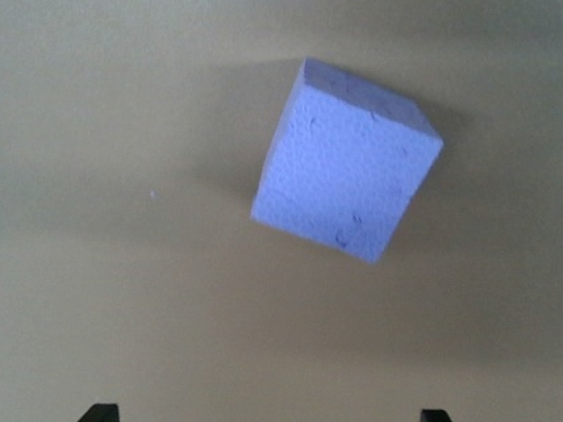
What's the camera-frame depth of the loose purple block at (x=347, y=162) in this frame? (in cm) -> 20.4
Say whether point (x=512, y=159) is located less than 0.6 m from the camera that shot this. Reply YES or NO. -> YES.
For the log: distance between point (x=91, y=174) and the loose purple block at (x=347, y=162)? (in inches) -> 6.0
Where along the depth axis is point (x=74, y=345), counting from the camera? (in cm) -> 33.5
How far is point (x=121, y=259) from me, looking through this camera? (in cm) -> 30.4
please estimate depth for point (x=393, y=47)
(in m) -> 0.242
